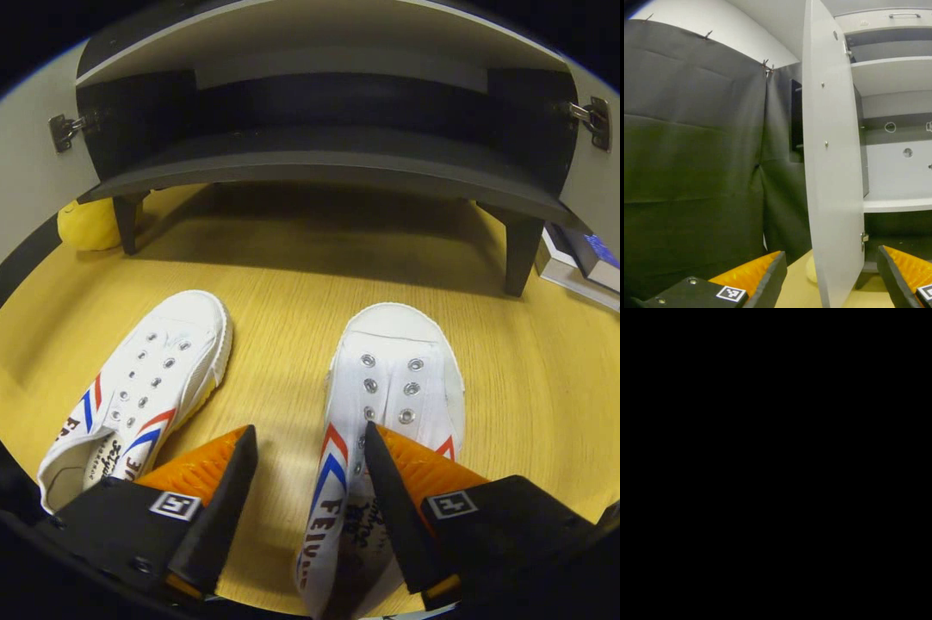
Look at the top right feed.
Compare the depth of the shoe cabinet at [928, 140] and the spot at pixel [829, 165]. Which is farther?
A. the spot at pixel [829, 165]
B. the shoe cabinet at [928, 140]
B
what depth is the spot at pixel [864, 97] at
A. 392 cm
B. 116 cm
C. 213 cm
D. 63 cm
D
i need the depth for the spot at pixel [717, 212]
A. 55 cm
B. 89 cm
B
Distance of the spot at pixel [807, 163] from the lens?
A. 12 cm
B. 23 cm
B
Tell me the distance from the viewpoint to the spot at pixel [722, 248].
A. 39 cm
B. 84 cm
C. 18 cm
B
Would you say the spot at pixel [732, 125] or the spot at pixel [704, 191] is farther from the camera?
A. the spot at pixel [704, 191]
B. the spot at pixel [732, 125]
B
